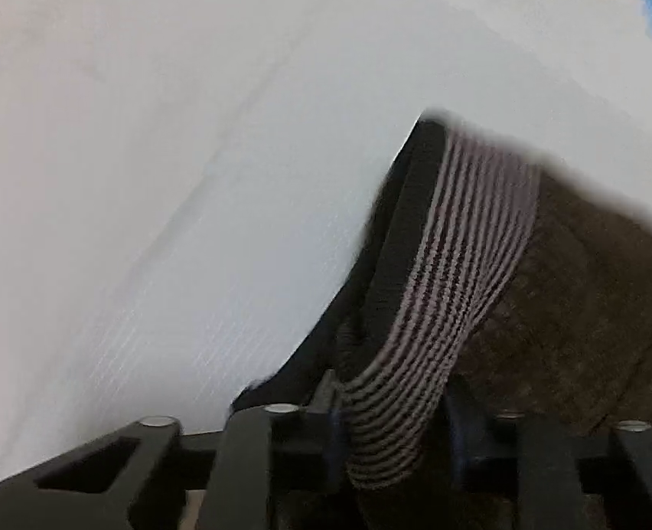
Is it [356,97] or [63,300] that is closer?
[63,300]

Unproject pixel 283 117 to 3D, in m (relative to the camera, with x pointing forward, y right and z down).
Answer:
(0.246, -0.019, -0.064)

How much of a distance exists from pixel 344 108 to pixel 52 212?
0.448 ft

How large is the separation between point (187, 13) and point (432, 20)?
12.3cm

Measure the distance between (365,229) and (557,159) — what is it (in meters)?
0.103

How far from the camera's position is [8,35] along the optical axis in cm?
24.5

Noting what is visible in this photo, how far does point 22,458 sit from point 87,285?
3.01 inches

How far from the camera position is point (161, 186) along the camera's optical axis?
23.2 centimetres

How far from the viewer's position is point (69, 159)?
9.10 inches

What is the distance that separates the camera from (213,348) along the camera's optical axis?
0.713 ft

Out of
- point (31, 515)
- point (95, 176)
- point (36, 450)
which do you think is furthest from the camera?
point (95, 176)

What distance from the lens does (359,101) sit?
9.90 inches

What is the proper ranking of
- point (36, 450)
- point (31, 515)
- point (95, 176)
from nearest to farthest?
point (31, 515) < point (36, 450) < point (95, 176)

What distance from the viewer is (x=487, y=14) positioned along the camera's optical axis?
10.79 inches

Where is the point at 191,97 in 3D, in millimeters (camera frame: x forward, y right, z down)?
(244, -61, -73)

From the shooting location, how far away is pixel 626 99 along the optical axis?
27.1cm

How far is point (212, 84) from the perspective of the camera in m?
0.247

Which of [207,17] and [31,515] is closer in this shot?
[31,515]

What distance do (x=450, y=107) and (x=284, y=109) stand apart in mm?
77

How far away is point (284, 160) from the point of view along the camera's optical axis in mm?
241

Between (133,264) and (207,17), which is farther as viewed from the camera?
(207,17)

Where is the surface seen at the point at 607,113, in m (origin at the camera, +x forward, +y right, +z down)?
(0.267, 0.146, -0.079)

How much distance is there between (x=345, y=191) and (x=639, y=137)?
16.3 cm
